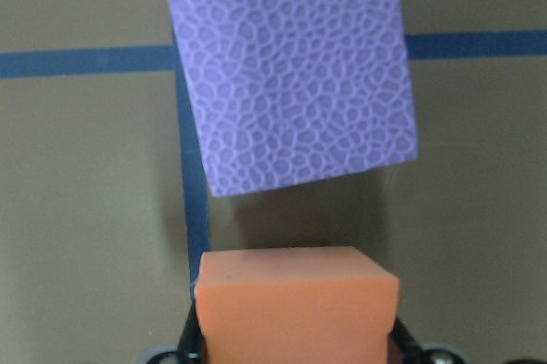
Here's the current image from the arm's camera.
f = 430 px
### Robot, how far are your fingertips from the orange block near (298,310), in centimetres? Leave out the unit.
3.3

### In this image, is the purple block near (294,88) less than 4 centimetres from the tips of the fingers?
No.

